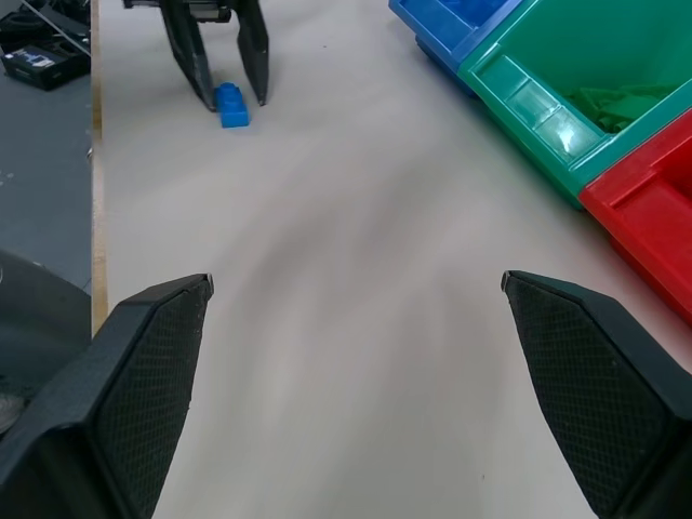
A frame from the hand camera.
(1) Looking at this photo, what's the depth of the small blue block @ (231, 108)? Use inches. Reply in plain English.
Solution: The small blue block @ (231, 108) has a depth from the camera of 9.8 in.
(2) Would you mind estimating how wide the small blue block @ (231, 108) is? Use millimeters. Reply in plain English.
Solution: To grasp the small blue block @ (231, 108), the gripper must open about 16 mm.
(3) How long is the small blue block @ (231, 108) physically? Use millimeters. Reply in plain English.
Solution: The overall length of the small blue block @ (231, 108) works out to 29 mm.
